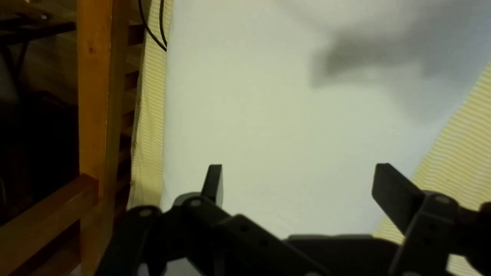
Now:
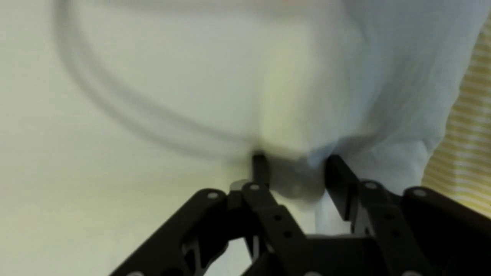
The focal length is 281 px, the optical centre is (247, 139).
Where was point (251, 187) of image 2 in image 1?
on the gripper
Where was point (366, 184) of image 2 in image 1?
on the gripper
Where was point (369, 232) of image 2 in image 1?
on the gripper
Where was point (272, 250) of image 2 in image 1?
on the gripper
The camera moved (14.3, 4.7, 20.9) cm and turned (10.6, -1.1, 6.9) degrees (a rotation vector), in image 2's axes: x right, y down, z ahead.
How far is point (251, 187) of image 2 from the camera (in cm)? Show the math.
In image 1: it moves with the camera, so can't triangulate
Estimated depth ~ 12.6 cm
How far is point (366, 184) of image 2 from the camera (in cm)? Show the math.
In image 1: it moves with the camera, so can't triangulate
Estimated depth ~ 12.7 cm
